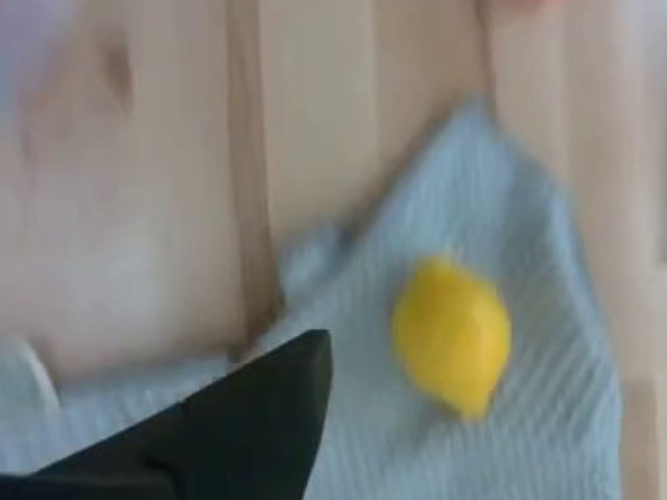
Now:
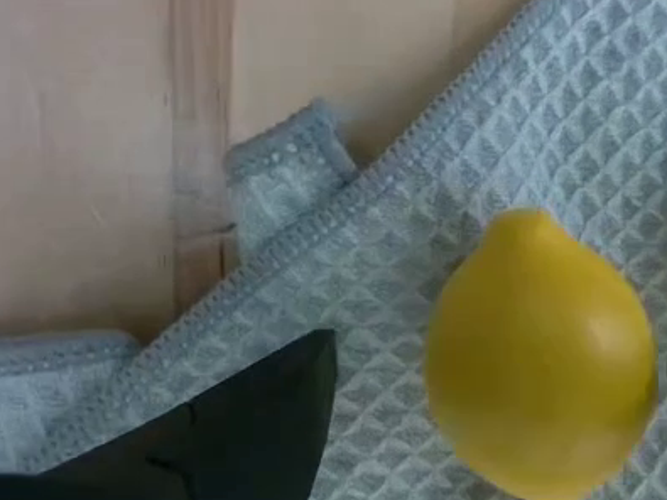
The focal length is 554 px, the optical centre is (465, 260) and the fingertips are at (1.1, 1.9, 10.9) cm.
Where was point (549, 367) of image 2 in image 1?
[460, 327]
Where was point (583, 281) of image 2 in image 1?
[470, 292]
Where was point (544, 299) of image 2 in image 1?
[454, 295]
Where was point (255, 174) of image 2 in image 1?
[296, 259]
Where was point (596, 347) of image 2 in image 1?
[477, 322]
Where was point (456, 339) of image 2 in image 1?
[413, 322]
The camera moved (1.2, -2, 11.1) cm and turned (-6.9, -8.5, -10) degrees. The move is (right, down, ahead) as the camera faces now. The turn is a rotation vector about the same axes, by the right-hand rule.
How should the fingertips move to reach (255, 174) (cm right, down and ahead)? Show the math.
Match in image 1: (296, 259)
Lens distortion: small
Without the rotation = (296, 259) rotated by (6.9, 8.5, 10) degrees = (389, 172)
Disparity in x = 389 - 255 = 134 px
Pixels from centre = 389 - 465 = -76 px
Depth = (focal length * move right - pixels from centre * move ahead) / disparity = (554 * 1.2 - (-76) * 11.1) / 134 = (664.8 - (-843.6)) / 134 = 1508.4 / 134 = 11.3 cm
Right of the camera = (x - centre x) * depth / focal length = (255 - 465) * 11.3 / 554 = -4.3 cm
Down from the camera = (y - centre y) * depth / focal length = (174 - 260) * 11.3 / 554 = -1.8 cm
Offset = (right, down, depth) - fingertips = (-4.3, -1.8, 11.3) - (1.1, 1.9, 10.9) = (-5.4, -3.7, 0.4) cm
Would the fingertips close on that exact spot? no
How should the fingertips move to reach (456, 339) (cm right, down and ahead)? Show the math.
Match in image 1: (413, 322)
Lens distortion: small
Without the rotation = (413, 322) rotated by (6.9, 8.5, 10) degrees = (491, 252)
Disparity in y = 252 - 339 = -87 px
Pixels from centre = 252 - 260 = -8 px
Depth = (focal length * move down - pixels from centre * move ahead) / disparity = (554 * (-2) - (-8) * 11.1) / (-87) = (-1108 - (-88.8)) / (-87) = -1019.2 / (-87) = 11.7 cm
Right of the camera = (x - centre x) * depth / focal length = (456 - 465) * 11.7 / 554 = -0.2 cm
Down from the camera = (y - centre y) * depth / focal length = (339 - 260) * 11.7 / 554 = 1.7 cm
Offset = (right, down, depth) - fingertips = (-0.2, 1.7, 11.7) - (1.1, 1.9, 10.9) = (-1.3, -0.2, 0.8) cm
Would the fingertips close on that exact spot? maybe
